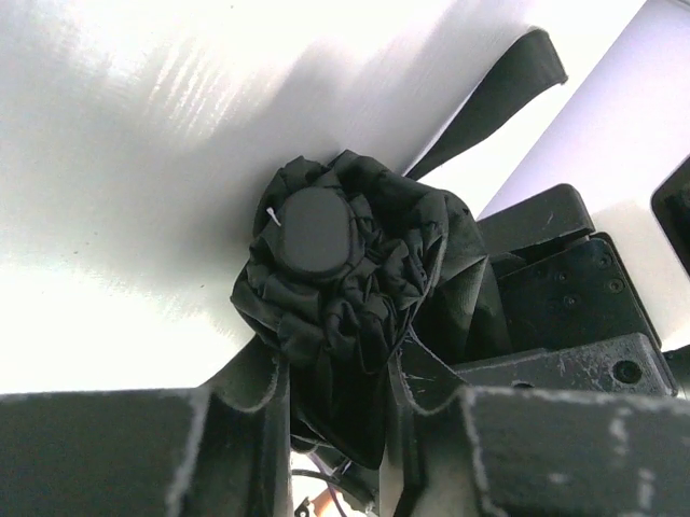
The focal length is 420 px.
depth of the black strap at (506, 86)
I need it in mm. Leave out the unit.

205

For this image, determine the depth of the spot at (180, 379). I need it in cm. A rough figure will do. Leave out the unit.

15

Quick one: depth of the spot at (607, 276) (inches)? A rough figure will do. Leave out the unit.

6

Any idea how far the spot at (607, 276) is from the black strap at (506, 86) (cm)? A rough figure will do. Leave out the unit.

11

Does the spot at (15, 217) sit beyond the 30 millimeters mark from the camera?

Yes

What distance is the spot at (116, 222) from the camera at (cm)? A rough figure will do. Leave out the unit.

8

